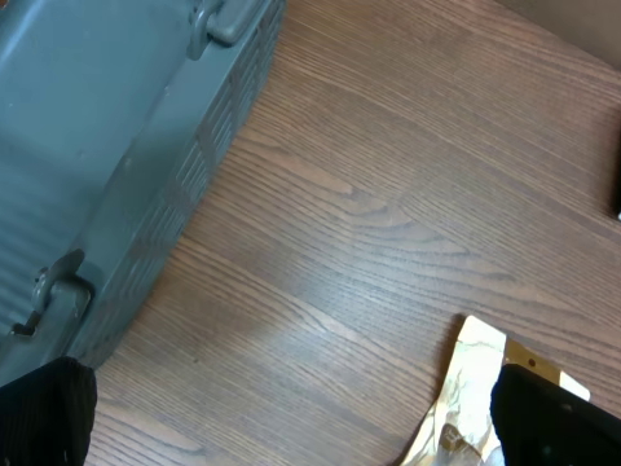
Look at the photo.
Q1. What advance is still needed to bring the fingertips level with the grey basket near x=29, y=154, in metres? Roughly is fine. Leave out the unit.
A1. 0.32

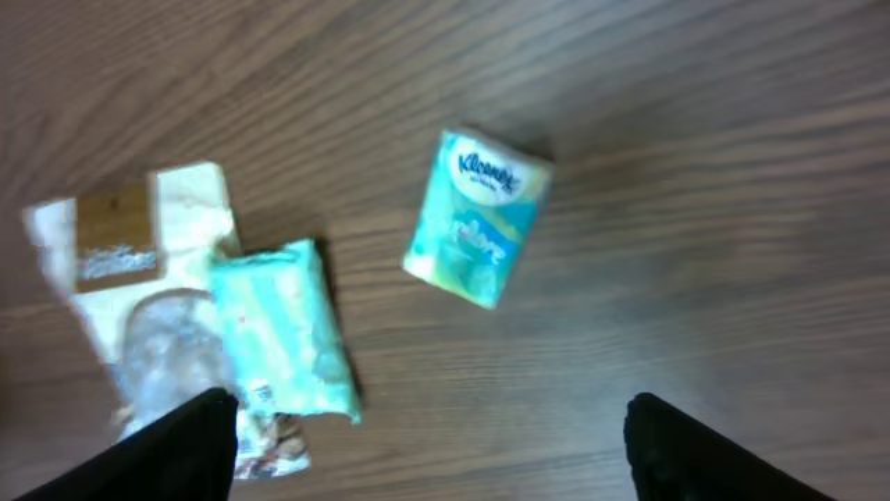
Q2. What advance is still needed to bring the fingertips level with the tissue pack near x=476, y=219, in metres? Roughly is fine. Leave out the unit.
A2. 0.12

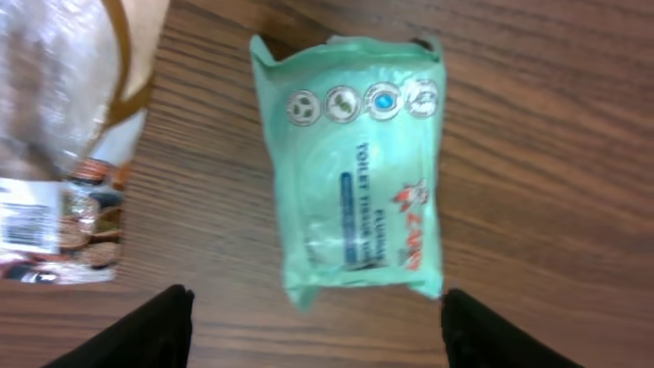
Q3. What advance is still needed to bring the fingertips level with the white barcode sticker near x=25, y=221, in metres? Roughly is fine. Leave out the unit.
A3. 0.05

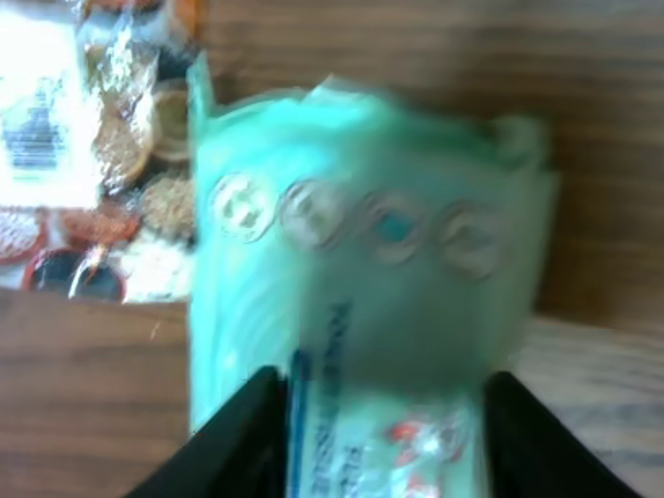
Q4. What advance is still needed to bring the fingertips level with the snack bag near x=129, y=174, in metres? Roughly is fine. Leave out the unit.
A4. 0.04

